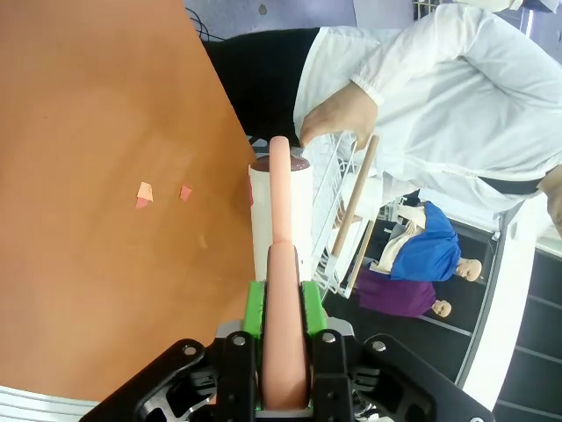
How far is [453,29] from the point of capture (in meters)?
0.41

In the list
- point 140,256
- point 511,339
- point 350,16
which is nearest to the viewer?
point 140,256

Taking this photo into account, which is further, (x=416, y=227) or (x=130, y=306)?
(x=416, y=227)

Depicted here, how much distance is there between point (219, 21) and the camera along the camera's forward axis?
1.41 metres

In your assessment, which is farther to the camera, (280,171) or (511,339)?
(511,339)

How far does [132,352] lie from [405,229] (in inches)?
84.33

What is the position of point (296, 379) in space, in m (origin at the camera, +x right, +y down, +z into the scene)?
(0.005, 0.056, 0.099)

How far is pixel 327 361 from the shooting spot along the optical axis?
0.10 m

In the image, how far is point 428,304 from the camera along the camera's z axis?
272.8cm

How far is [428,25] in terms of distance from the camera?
0.42 m

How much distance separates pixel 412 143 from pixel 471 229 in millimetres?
5102

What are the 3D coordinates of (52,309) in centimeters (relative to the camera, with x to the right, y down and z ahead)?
(-31.2, 12.7, 34.4)

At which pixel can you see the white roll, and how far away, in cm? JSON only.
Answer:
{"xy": [300, 215], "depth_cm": 19.8}

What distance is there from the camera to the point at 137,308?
49.7cm

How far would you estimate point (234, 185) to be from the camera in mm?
646

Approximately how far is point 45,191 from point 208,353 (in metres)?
0.33

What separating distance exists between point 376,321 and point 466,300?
1.50 m

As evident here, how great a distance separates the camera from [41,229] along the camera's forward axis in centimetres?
31.1
